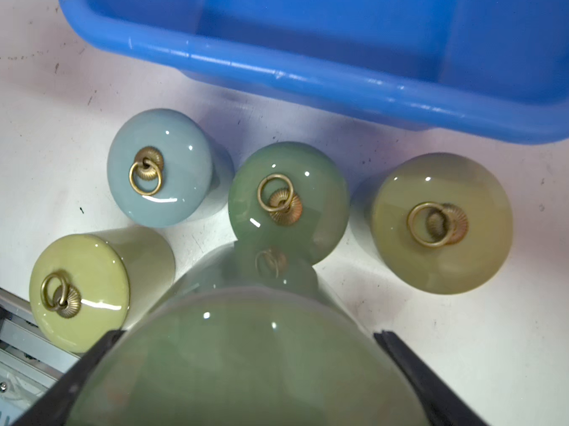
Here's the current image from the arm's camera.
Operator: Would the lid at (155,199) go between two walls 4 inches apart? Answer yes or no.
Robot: yes
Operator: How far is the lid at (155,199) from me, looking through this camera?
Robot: Approximately 8.0 inches.
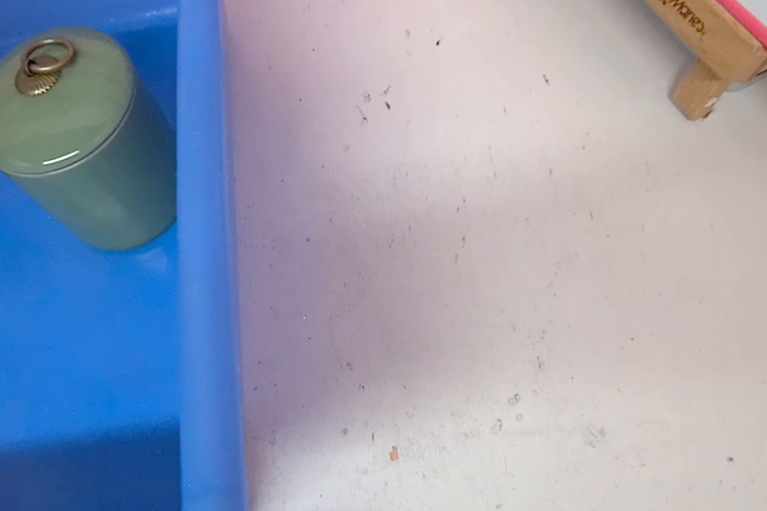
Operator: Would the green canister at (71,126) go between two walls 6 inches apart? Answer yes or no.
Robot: yes
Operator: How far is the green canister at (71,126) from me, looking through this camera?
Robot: Approximately 10.8 inches.
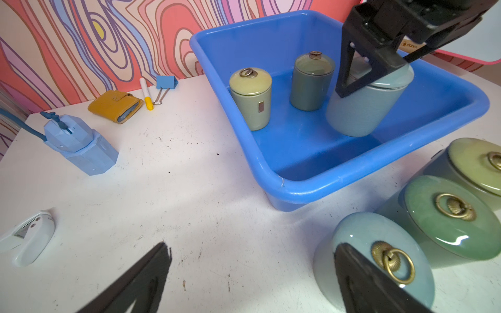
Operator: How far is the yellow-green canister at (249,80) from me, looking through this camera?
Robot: Approximately 12.0 inches.
